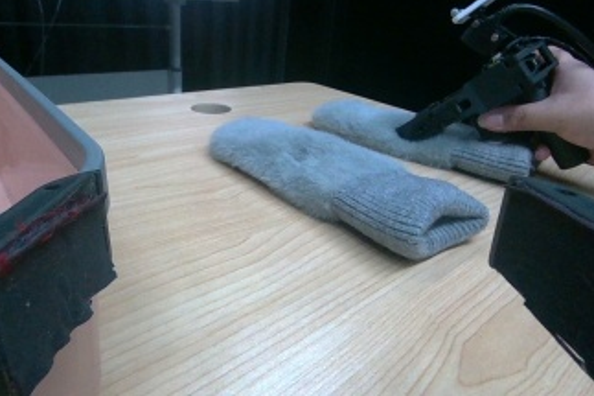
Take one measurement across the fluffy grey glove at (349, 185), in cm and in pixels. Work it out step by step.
Actual size ~ 20.6 cm
Edge pixels: (219, 129), (467, 237)
Size in the image = sqrt((467 - 219)**2 + (237 - 129)**2) = 270 px
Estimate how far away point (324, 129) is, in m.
0.436
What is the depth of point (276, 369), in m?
0.157
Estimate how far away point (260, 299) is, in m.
0.193
